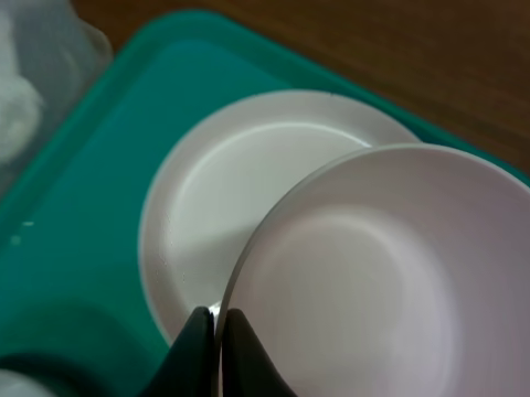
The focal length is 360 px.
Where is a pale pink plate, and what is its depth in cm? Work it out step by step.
Pixel: (220, 199)
Edges: (139, 269), (349, 99)
Size in pixels = sqrt((349 - 139)^2 + (269 - 99)^2) = 270 px
Actual size: about 16.6 cm
Depth = focal length * actual size / size in pixels = 360 * 16.6 / 270 = 22.1 cm
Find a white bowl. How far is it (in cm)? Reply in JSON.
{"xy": [396, 288], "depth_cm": 13.8}
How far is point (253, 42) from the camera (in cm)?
24.7
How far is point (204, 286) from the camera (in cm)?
21.0
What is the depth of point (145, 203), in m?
0.21
